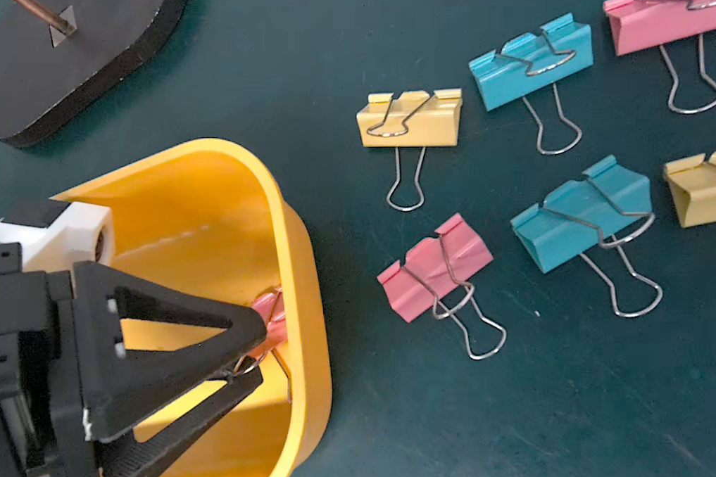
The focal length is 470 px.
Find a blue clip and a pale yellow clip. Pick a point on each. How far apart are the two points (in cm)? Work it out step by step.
Blue clip: at (600, 205), depth ≈ 20.7 cm
Pale yellow clip: at (412, 119), depth ≈ 25.2 cm
Offset across the image ≈ 8.5 cm
Depth offset = 25.2 - 20.7 = 4.5 cm
Straight-line distance = sqrt(offset across the image^2 + depth offset^2) = sqrt(8.5^2 + 4.5^2) = 9.6 cm
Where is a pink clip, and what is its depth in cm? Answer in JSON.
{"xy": [647, 22], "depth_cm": 21.9}
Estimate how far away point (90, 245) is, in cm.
22.0
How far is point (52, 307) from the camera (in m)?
0.163
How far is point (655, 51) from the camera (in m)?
0.229
